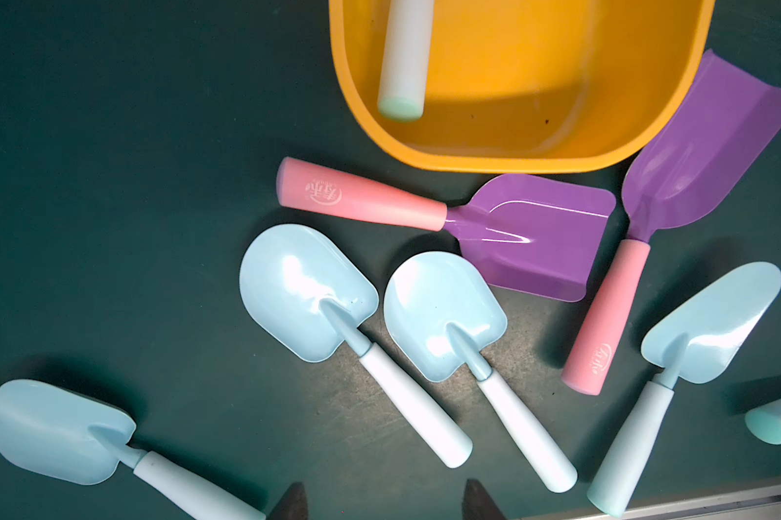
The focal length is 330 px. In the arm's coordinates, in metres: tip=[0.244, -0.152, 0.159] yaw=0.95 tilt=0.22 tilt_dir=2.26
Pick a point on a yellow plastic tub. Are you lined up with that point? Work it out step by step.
Yellow plastic tub: at (565, 63)
Where the gripper would land: (374, 311)
Gap right in the picture ~ 0.118 m
Gap up in the picture ~ 0.147 m
Picture right, in the arm's axes = (cos(yaw), sin(yaw)) = (cos(0.95), sin(0.95)) = (0.582, 0.813)
Picture up, in the arm's axes = (-sin(yaw), cos(yaw)) = (-0.813, 0.582)
Move = gap right * picture right + gap up * picture up = 0.118 * (0.582, 0.813) + 0.147 * (-0.813, 0.582) = (-0.051, 0.181) m
Target = tip + move = (0.244, -0.152) + (-0.051, 0.181) = (0.193, 0.029) m
Length of the move = sqrt((-0.051)**2 + 0.181**2) = 0.188 m
Lined up (within 0.02 m)? 0.188 >= 0.02, so no
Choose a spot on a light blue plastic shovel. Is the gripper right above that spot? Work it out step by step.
Light blue plastic shovel: at (693, 342)
Where the gripper would land: (374, 311)
Gap right in the picture ~ 0.241 m
Gap up in the picture ~ -0.026 m
Picture right, in the arm's axes = (cos(yaw), sin(yaw)) = (cos(0.95), sin(0.95)) = (0.582, 0.813)
Picture up, in the arm's axes = (-sin(yaw), cos(yaw)) = (-0.813, 0.582)
Move = gap right * picture right + gap up * picture up = 0.241 * (0.582, 0.813) + (-0.026) * (-0.813, 0.582) = (0.161, 0.181) m
Target = tip + move = (0.244, -0.152) + (0.161, 0.181) = (0.405, 0.029) m
Length of the move = sqrt(0.161**2 + 0.181**2) = 0.242 m
Lined up (within 0.02 m)? 0.242 >= 0.02, so no
